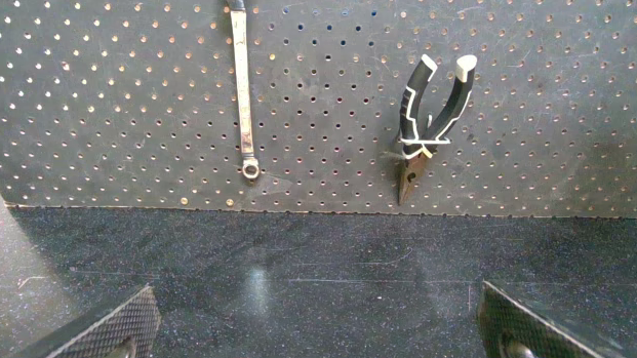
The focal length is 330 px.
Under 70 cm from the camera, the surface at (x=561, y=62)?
Yes
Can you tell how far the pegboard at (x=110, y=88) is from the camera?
31.7 cm
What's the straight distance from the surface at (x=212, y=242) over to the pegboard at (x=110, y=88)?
18.1 cm
